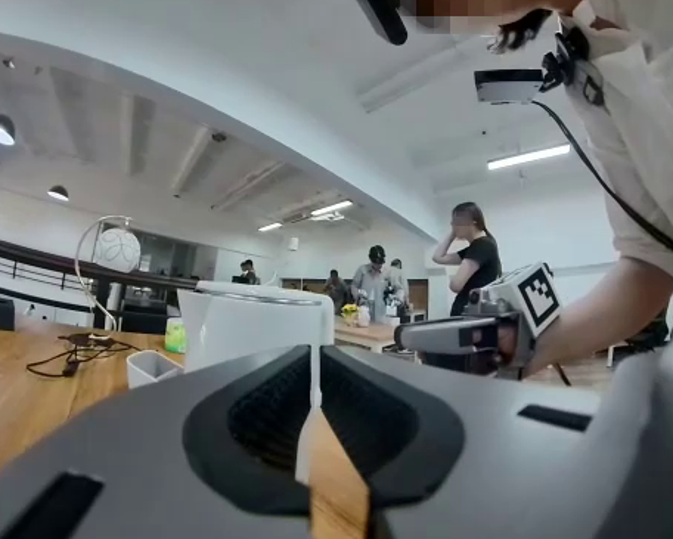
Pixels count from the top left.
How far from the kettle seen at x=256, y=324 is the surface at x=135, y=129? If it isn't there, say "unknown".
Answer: 17.5 feet
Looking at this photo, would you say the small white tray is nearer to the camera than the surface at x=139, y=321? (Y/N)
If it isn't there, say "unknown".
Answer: Y
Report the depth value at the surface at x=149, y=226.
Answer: 15.7 feet
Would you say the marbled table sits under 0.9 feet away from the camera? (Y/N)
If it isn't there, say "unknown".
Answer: unknown
